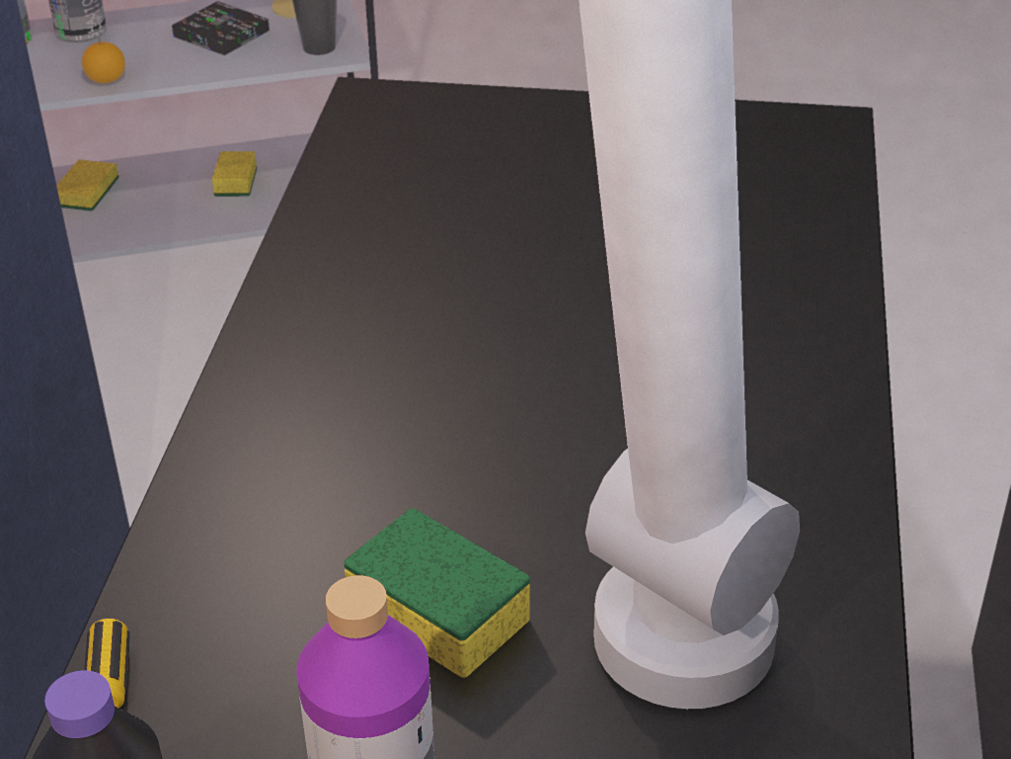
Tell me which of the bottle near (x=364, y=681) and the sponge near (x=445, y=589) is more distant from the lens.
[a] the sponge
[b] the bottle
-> [a]
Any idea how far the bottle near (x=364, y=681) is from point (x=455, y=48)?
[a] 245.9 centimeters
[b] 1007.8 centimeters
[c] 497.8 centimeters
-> [a]
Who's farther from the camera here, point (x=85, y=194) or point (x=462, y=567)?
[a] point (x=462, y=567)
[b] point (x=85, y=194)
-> [b]
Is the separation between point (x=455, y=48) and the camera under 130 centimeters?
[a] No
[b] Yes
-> [a]
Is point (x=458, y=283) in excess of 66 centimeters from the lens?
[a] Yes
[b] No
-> [a]
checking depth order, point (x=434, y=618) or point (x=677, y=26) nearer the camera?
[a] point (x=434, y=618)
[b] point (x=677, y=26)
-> [b]
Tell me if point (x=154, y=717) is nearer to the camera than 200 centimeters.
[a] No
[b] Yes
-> [b]
